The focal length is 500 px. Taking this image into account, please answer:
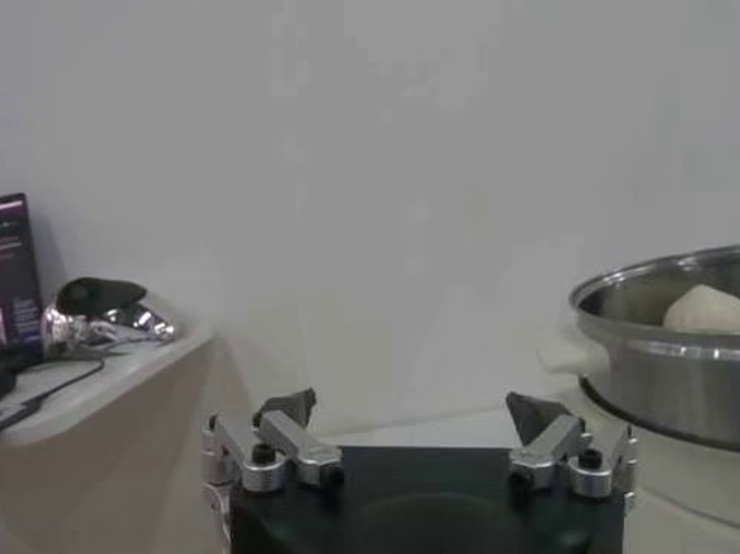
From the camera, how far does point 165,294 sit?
804 millimetres

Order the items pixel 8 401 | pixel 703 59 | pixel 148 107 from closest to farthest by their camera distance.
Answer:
1. pixel 8 401
2. pixel 703 59
3. pixel 148 107

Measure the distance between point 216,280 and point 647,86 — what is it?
69.0cm

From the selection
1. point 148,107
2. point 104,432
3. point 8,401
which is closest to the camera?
point 8,401

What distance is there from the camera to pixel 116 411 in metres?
0.839

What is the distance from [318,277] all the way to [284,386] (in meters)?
0.183

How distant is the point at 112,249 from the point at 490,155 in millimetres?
607

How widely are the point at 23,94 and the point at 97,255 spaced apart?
0.275m

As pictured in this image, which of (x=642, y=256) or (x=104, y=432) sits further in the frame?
(x=104, y=432)

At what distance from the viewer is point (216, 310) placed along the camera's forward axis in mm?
795

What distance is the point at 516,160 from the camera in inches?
27.79

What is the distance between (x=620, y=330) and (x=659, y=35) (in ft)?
1.789

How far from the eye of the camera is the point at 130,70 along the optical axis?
2.546 ft

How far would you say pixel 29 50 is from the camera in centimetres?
79.7

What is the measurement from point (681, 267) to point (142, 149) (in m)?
0.753

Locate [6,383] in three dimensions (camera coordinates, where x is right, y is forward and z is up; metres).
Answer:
(-0.428, 0.599, -0.125)

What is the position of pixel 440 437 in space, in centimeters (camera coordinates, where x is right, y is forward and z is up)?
(9.9, 68.3, -22.3)

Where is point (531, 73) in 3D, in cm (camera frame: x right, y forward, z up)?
(22.8, 69.2, 28.7)

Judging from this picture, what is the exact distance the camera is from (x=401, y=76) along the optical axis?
0.719 m

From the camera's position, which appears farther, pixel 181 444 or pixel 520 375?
pixel 181 444

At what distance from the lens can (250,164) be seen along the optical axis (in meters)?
0.762

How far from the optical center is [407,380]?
2.488 ft
